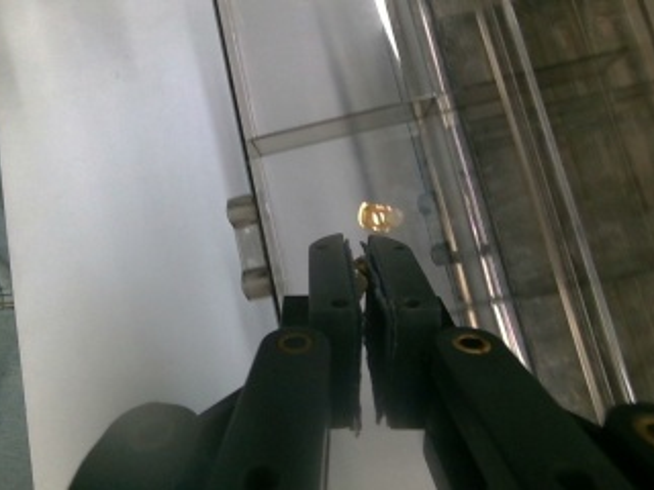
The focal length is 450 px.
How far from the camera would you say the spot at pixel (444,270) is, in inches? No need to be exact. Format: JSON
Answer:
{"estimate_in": 9}
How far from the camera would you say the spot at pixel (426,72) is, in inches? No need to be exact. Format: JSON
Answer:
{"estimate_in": 9}
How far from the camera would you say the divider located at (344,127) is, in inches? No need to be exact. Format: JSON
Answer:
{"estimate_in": 9}
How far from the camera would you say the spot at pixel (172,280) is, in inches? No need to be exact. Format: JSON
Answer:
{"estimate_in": 9}
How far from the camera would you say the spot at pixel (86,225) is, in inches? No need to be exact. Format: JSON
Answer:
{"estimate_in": 9}
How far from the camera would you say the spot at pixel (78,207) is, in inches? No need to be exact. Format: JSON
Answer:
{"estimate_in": 9}
